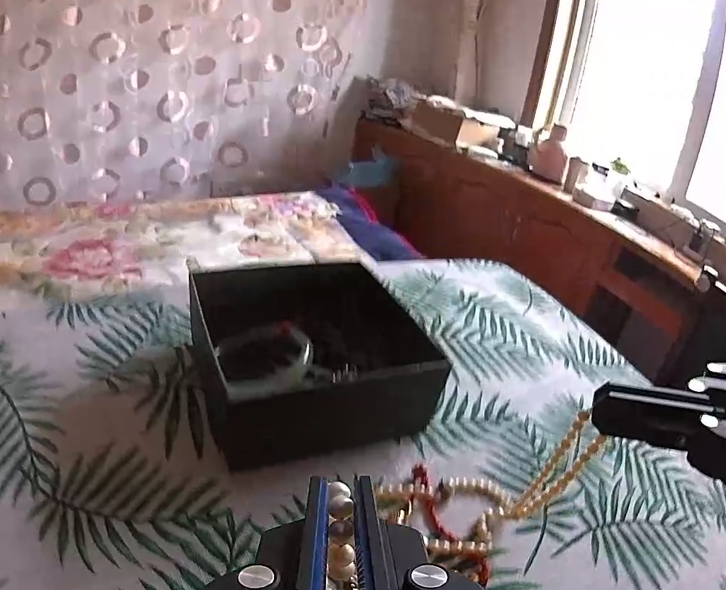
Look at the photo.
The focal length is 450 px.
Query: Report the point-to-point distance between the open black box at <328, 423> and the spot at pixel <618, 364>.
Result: 32.9 centimetres
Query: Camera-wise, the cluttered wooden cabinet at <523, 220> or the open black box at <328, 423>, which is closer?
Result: the open black box
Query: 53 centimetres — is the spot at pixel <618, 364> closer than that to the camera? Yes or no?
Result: yes
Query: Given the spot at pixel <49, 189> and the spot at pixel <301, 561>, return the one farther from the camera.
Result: the spot at pixel <49, 189>
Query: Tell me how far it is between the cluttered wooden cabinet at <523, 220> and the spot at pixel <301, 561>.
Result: 158.0 centimetres
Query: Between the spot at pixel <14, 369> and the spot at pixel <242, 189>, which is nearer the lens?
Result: the spot at pixel <14, 369>
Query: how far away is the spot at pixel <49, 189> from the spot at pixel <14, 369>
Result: 186.5 centimetres
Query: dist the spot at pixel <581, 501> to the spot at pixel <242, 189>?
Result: 214.1 centimetres
